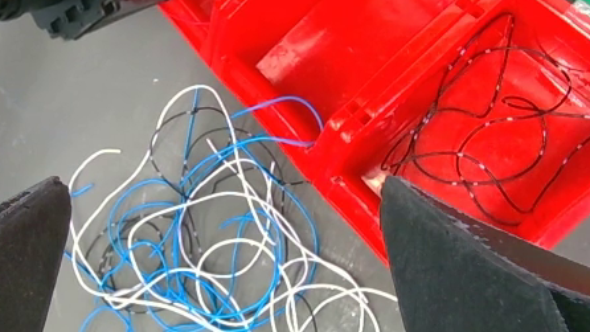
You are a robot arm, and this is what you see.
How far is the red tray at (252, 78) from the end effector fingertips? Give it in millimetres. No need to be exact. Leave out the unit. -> 244
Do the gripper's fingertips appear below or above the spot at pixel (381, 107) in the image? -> below
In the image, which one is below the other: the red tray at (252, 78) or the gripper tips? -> the gripper tips
